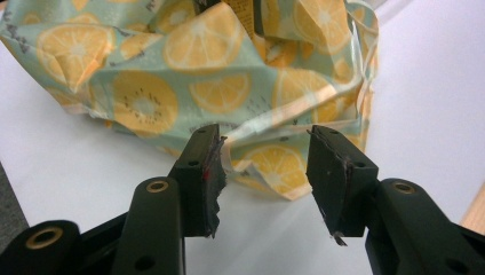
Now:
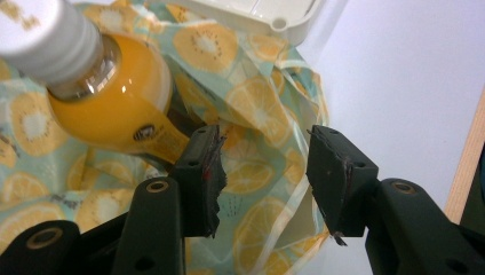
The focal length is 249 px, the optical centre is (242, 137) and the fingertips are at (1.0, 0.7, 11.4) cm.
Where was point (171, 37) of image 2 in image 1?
out of view
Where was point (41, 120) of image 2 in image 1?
out of view
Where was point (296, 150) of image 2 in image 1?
[348, 63]
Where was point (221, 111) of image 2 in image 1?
[285, 15]
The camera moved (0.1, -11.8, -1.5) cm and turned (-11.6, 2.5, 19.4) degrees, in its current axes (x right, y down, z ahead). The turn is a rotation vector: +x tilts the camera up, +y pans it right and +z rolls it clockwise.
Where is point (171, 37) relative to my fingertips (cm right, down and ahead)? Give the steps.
Match in image 1: out of view, so can't triangulate
Depth by eye ≈ 18.2 cm
Right of the camera = (x − centre x) × depth ÷ focal length = (171 − 242) × 18.2 ÷ 249 = -5.2 cm
Down from the camera = (y − centre y) × depth ÷ focal length = (37 − 137) × 18.2 ÷ 249 = -7.3 cm
From the fingertips = (right, down, depth) − fingertips = (-5.2, -7.3, 18.2) − (1.0, 0.7, 11.4) = (-6.2, -8.0, 6.8) cm
Would closing now pinch that exact spot? no
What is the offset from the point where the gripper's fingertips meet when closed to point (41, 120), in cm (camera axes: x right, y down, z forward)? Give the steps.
Match in image 1: out of view, so can't triangulate
Depth by eye ≈ 18.7 cm
Right of the camera ≈ -15.3 cm
Down from the camera ≈ -1.3 cm
From the fingertips = (right, down, depth) − fingertips = (-15.3, -1.3, 18.7) − (1.0, 0.7, 11.4) = (-16.3, -2.0, 7.3) cm
Would closing now pinch that exact spot? no
